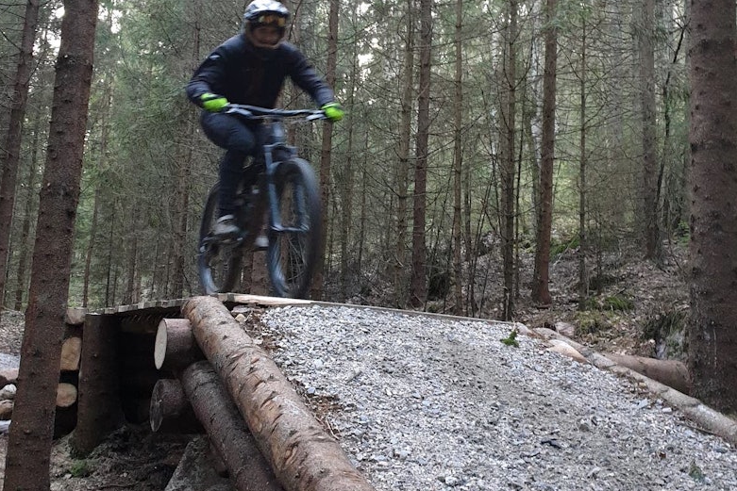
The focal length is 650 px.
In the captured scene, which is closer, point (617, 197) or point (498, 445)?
point (498, 445)

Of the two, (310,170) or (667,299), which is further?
(667,299)

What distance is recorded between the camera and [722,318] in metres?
5.31

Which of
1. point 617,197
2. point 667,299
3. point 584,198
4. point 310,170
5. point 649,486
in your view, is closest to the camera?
point 649,486

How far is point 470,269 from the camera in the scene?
35.0 feet

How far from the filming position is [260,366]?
3882 mm

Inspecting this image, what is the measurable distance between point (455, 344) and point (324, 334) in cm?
109

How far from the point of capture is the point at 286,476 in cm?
306

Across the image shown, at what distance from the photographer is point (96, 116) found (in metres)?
22.8

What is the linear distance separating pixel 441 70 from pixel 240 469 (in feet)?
47.8

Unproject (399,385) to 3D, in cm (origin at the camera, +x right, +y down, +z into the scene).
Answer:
(20, 89, 419)

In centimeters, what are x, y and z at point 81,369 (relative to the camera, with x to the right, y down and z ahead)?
(-272, 118, 634)

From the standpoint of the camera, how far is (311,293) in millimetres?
11507

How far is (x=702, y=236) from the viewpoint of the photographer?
5455 mm

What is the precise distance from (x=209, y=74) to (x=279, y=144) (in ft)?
2.63

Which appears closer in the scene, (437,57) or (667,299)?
(667,299)

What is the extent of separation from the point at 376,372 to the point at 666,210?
1063 centimetres

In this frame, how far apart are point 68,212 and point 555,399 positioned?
11.8ft

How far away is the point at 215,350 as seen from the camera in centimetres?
428

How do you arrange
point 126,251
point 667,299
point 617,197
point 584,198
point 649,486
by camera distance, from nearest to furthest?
point 649,486, point 667,299, point 584,198, point 617,197, point 126,251

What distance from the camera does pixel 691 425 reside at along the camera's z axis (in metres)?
4.44

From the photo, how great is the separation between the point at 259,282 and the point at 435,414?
601 centimetres

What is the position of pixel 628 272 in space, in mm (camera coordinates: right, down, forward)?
(4789, 502, 11947)
